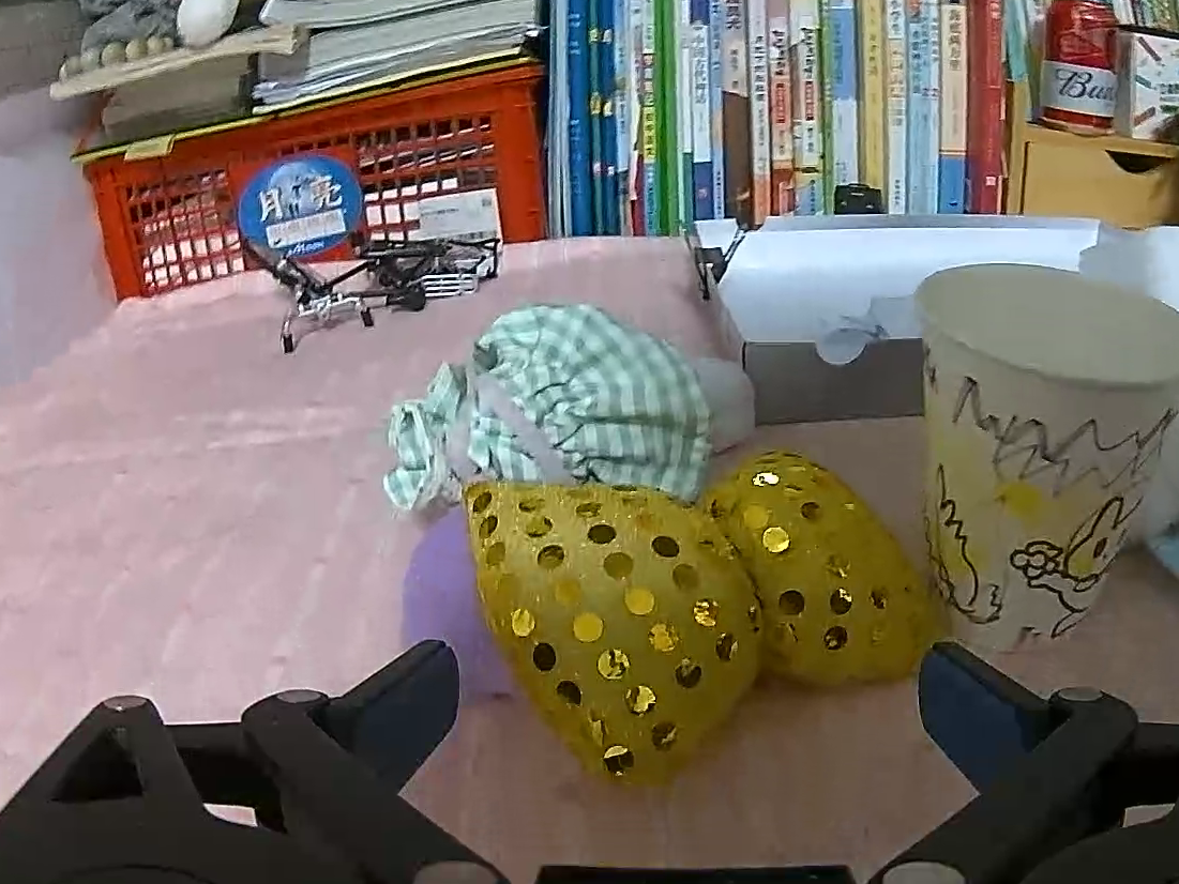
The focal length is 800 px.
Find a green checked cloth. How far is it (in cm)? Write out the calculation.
Position in the image: (561, 405)
Edges: (392, 411), (708, 399)
Size in pixels = sqrt((708 - 392)^2 + (411 - 399)^2) = 316 px
Physical size ≈ 9.1 cm
Depth = focal length * physical size / size in pixels = 800 * 9.1 / 316 = 23.0 cm
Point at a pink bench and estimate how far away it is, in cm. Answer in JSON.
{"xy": [165, 469], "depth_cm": 30.1}
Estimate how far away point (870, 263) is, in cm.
49.4
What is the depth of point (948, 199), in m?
0.63
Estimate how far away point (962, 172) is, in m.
0.61
